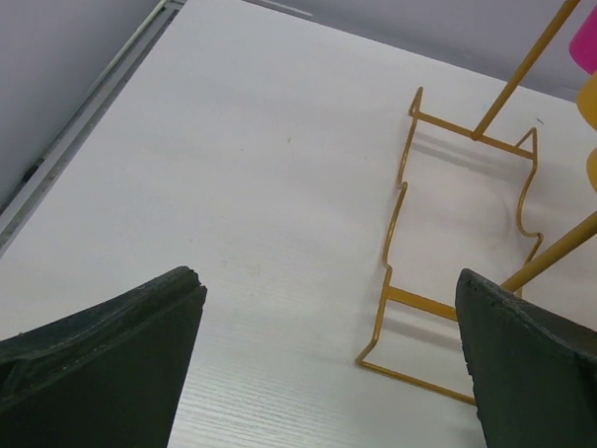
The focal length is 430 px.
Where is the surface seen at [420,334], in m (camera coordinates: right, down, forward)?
(0.114, 0.102, 0.387)

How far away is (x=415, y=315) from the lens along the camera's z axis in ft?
1.302

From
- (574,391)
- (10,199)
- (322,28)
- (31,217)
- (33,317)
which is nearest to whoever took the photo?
(574,391)

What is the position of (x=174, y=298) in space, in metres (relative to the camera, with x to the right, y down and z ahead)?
(-0.036, 0.022, 0.130)

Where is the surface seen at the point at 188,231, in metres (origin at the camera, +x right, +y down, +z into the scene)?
(-0.102, 0.007, 0.415)

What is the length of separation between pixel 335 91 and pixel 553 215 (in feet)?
1.025

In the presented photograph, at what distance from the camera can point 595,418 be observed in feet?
0.202

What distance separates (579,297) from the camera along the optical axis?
0.431m

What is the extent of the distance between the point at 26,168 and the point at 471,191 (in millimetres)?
488

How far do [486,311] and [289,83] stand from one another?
19.11 inches

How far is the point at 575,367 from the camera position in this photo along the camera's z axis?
0.221ft

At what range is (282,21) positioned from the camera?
61.9cm

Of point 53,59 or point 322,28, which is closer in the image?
point 53,59

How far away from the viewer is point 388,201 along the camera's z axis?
46.6 centimetres

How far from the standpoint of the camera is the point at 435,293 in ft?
1.351

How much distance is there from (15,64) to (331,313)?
0.368m

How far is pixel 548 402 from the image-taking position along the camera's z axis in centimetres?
7.7

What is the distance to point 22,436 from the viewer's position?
72 millimetres

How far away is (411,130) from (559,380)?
47.3 centimetres

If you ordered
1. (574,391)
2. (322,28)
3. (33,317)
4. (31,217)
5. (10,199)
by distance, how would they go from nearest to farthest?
(574,391) < (33,317) < (31,217) < (10,199) < (322,28)

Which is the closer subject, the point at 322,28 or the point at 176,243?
the point at 176,243

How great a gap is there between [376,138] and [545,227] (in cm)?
22.6
